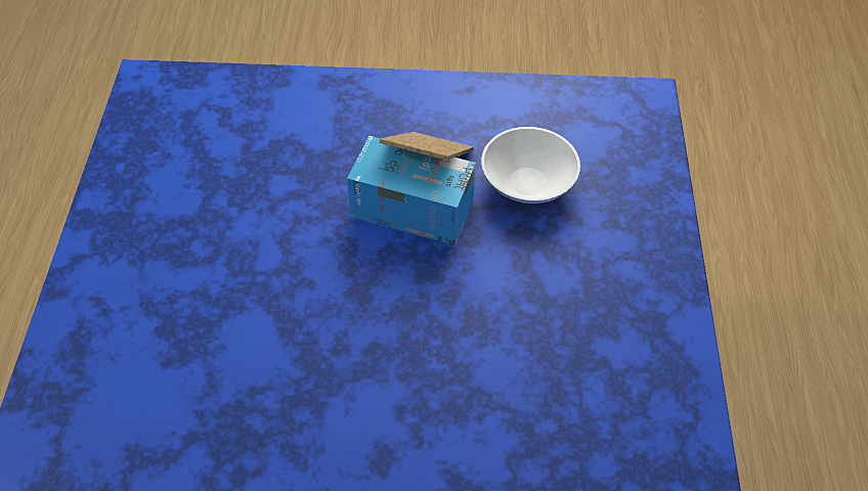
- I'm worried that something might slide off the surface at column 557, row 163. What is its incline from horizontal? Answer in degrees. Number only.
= 40
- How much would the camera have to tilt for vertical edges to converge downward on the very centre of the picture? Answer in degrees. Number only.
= 37
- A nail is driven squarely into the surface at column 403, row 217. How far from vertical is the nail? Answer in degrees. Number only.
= 90
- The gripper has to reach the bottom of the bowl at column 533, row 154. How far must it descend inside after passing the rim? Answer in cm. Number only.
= 3.0
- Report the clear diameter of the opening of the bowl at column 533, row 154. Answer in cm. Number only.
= 9.6
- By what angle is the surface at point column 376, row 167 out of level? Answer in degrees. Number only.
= 0
